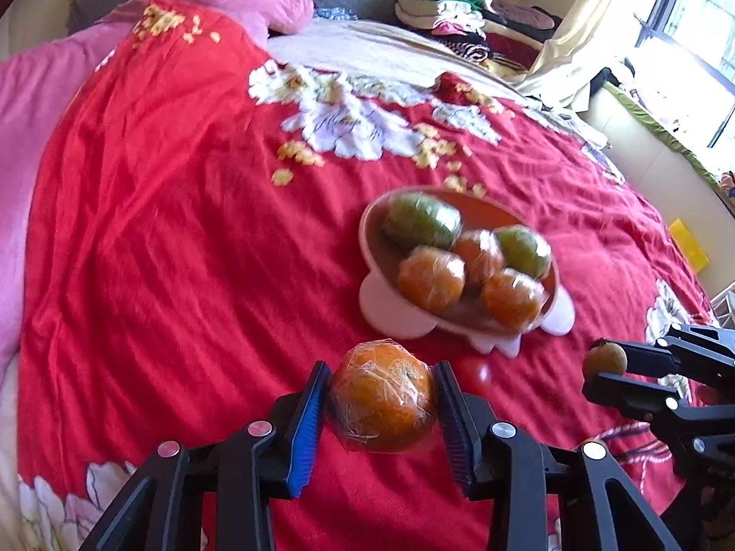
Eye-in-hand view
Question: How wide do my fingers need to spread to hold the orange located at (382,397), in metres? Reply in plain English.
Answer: Close to 0.035 meters.

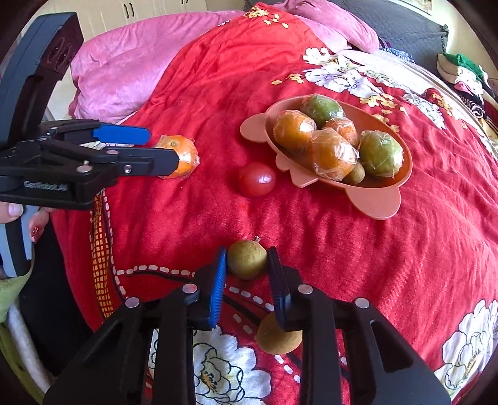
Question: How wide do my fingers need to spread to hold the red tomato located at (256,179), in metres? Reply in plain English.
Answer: Close to 0.029 meters.

